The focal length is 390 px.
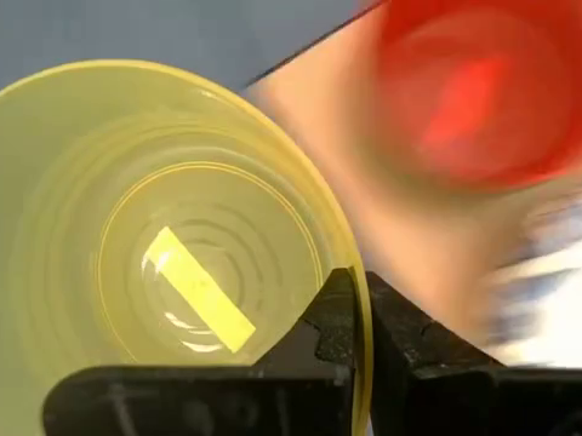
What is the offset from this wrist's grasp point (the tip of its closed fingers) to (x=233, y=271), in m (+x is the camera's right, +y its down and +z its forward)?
(-0.040, 0.001, 0.043)

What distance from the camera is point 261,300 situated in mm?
149

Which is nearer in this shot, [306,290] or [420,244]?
[306,290]

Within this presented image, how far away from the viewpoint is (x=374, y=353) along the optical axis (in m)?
0.079

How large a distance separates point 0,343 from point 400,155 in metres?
0.202

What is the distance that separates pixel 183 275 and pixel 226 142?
0.182ft

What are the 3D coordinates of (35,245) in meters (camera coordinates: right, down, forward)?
(-0.091, 0.010, 0.145)

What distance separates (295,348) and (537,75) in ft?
0.726

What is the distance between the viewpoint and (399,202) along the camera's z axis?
229 mm

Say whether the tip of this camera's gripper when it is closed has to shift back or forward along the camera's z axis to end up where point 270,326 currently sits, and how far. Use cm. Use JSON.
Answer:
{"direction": "forward", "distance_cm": 4.1}

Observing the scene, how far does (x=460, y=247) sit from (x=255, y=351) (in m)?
0.140

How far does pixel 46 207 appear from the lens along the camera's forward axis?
0.142m

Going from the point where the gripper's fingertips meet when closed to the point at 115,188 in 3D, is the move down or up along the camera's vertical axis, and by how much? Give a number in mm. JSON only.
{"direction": "up", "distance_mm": 30}

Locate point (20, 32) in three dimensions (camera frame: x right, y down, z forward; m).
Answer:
(-0.210, -0.145, 0.318)

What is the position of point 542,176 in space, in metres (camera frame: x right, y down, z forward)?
(0.136, -0.023, 0.202)

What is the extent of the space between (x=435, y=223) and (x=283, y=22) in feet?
0.628

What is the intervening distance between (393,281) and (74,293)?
0.164 metres

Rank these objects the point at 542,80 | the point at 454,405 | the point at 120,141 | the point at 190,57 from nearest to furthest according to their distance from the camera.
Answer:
the point at 454,405
the point at 120,141
the point at 542,80
the point at 190,57

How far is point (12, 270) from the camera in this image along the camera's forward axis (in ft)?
0.468

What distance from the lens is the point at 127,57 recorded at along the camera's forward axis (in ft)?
1.003

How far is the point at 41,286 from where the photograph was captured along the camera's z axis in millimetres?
148

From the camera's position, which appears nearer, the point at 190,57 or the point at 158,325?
the point at 158,325

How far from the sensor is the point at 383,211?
9.05 inches

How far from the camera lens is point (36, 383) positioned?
0.140 meters

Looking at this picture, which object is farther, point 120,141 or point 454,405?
point 120,141

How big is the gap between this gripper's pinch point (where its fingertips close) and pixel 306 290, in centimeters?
3.9

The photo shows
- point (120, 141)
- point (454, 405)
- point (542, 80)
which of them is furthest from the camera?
point (542, 80)
